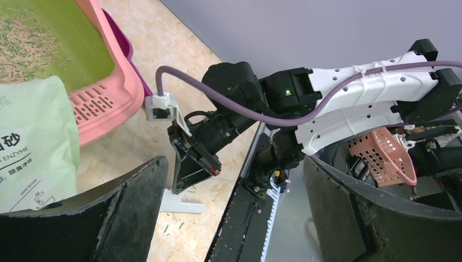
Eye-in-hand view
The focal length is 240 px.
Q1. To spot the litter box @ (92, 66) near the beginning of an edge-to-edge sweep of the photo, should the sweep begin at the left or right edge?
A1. Left

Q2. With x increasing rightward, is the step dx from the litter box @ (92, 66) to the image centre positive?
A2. Yes

